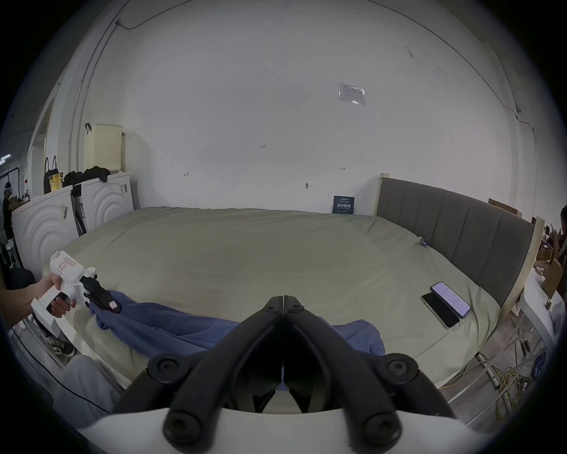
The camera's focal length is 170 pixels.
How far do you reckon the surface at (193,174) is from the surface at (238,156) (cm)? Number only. 41.0
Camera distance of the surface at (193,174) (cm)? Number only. 120.1
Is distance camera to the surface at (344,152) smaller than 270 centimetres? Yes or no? yes
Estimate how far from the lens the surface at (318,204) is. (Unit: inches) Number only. 51.1
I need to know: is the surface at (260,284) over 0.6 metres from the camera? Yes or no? no
